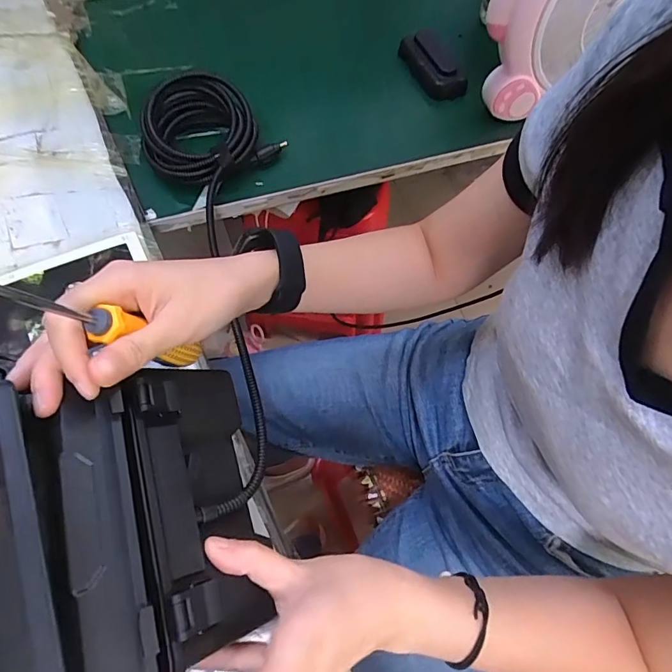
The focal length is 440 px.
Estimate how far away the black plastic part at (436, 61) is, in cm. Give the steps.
Edges: (410, 34), (456, 99)
Physical span ≈ 10.0 cm
Span in pixels = √((456 − 410)² + (99 − 34)²) = 80 px
Distance from the camera = focal length × physical span ÷ span in pixels = 440 × 10.0 ÷ 80 = 55.0 cm
